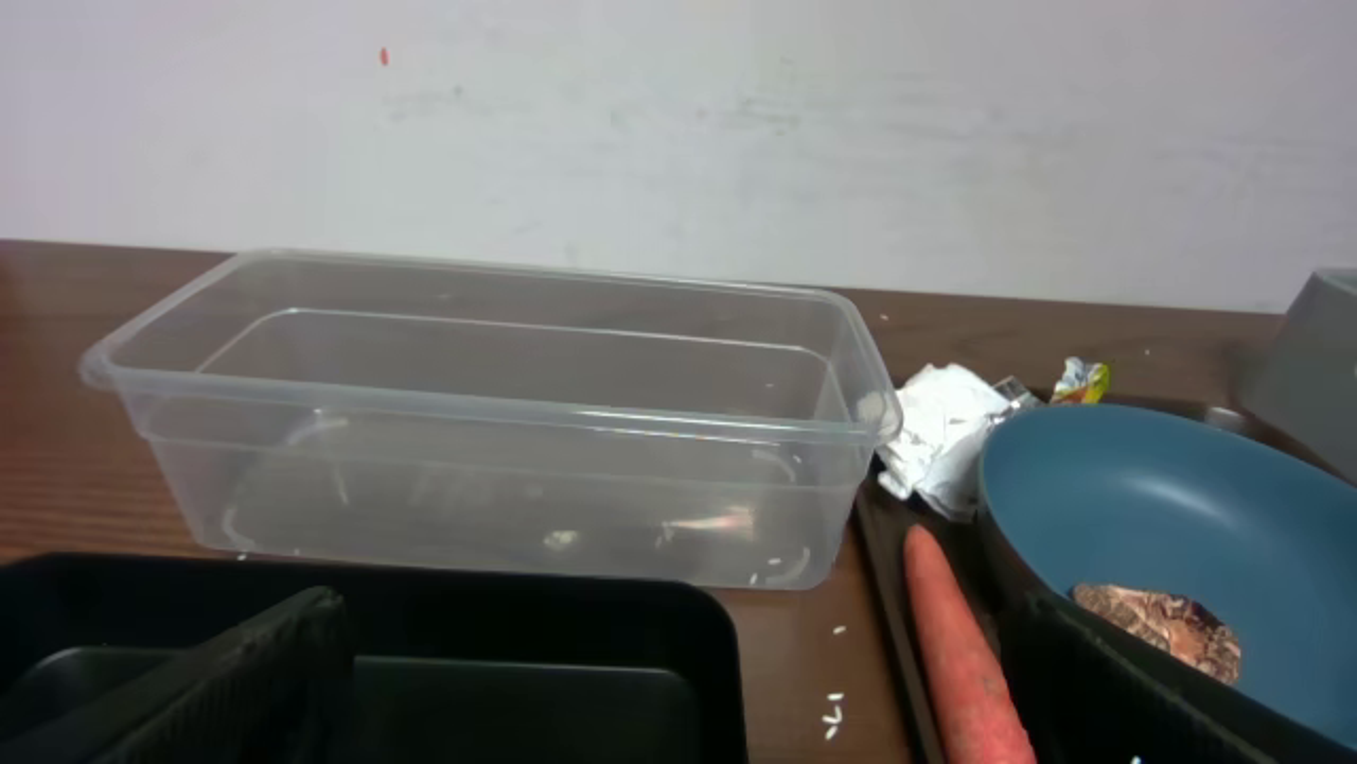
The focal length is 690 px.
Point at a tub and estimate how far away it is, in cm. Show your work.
Pixel: (509, 425)
Edges: (105, 389), (874, 446)
Size in the image = √((874 − 105)² + (446 − 389)²) = 771 px
True size ≈ 28.8 cm
Distance = focal length × true size ÷ size in the image = 690 × 28.8 ÷ 771 = 25.8 cm
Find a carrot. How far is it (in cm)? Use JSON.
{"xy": [965, 658], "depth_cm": 25.8}
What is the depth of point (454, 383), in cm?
38.8
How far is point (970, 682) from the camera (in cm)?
24.9
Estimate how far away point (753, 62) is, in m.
0.528
